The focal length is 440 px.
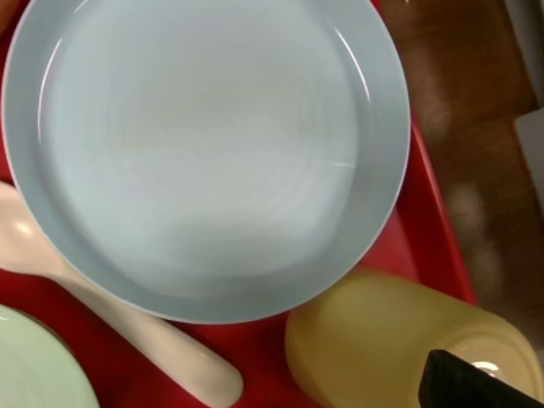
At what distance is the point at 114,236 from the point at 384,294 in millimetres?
121

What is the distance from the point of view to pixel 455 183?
258mm

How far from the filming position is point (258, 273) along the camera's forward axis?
0.216 m

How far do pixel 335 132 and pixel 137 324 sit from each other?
0.446ft

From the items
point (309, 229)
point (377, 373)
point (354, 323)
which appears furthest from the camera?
point (309, 229)

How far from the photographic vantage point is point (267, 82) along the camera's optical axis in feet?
0.733

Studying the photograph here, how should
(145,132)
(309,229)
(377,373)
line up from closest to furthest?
(377,373) < (145,132) < (309,229)

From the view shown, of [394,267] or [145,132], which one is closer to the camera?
[145,132]

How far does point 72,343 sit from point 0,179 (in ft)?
0.269

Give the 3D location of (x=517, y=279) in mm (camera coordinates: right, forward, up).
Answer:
(137, 267, -43)

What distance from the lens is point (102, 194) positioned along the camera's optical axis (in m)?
0.194

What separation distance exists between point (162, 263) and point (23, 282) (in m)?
0.063

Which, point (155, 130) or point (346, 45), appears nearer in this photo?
point (155, 130)

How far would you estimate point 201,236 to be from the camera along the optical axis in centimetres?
20.9

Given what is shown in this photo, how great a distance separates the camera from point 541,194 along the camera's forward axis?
0.272 m

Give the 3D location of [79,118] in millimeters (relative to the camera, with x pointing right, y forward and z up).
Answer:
(-88, 193, 39)

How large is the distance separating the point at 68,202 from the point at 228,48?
0.107m

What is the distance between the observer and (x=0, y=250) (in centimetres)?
17.5

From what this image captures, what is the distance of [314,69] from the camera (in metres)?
0.231

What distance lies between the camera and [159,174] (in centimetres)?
20.4

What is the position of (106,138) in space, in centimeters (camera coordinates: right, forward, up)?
(-7.7, 19.7, 3.0)

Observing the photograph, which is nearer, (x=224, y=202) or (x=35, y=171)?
(x=35, y=171)

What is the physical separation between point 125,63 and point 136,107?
2.2cm
